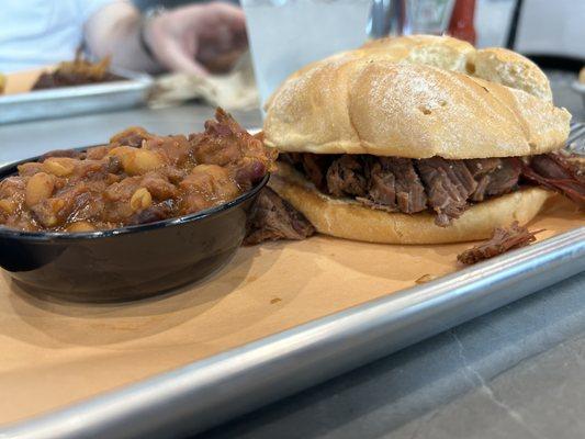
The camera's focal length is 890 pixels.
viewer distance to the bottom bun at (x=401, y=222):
0.331 m
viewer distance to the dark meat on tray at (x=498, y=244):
0.305 m
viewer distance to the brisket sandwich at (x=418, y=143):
0.313 m
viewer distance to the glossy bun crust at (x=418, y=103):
0.319 m
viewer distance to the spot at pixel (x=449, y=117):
0.317 m
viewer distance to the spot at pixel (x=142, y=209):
0.282 m
